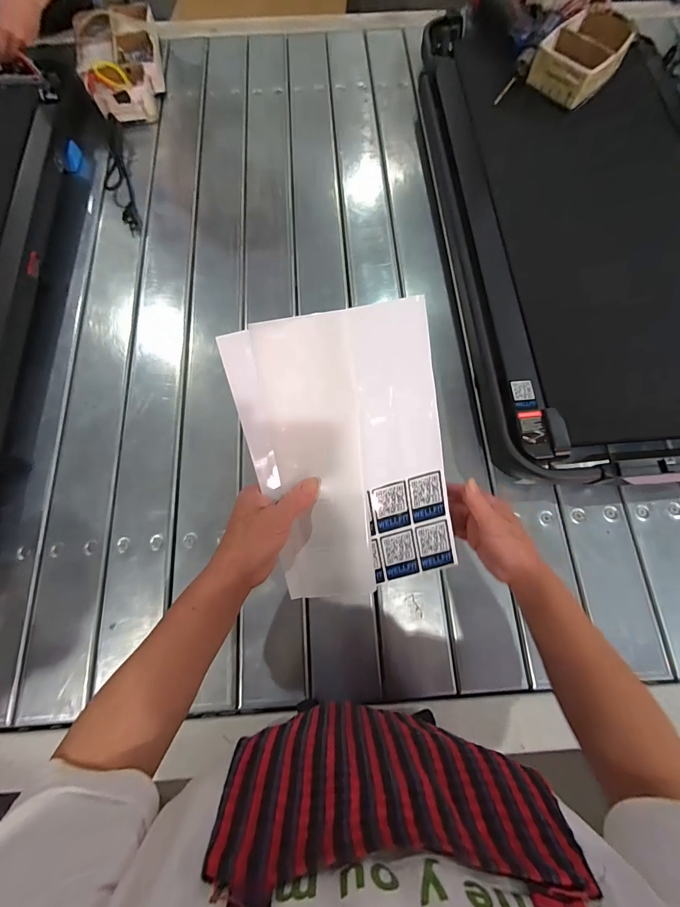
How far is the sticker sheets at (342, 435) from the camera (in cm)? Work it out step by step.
Opposite edges: (315, 313), (364, 598)
Actual span ≈ 26.3 cm
Span in the image = √((364 - 315)² + (598 - 313)²) = 289 px
Focal length ≈ 380 px
Depth = focal length × actual span / span in the image = 380 × 26.3 / 289 = 34.6 cm
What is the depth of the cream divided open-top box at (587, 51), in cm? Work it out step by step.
Opposite edges: (610, 7), (549, 99)
Actual span ≈ 22.2 cm
Span in the image = √((610 - 549)² + (99 - 7)²) = 110 px
Depth = focal length × actual span / span in the image = 380 × 22.2 / 110 = 76.7 cm
